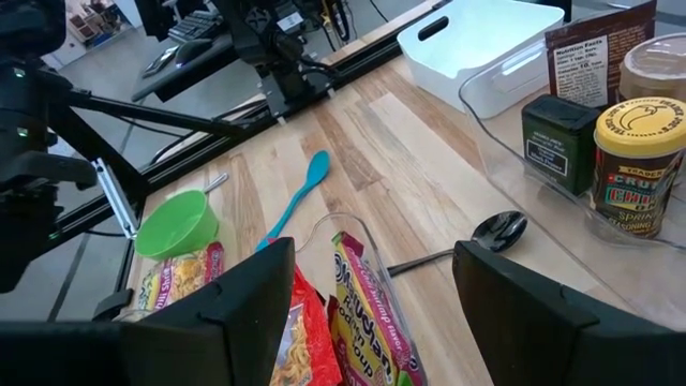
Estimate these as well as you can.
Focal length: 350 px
### Nearer to camera: the spot at pixel <372, 145>, or the spot at pixel <644, 49>?
The spot at pixel <644, 49>.

### Nearer to camera: the spot at pixel <263, 212>, or the spot at pixel <596, 53>?
The spot at pixel <596, 53>.

### Nearer to camera: the spot at pixel <343, 225>, or the spot at pixel <635, 39>?
The spot at pixel <635, 39>.

### Quick one: depth of the spot at pixel <39, 101> (cm)?
Roughly 33.6 centimetres from the viewpoint.

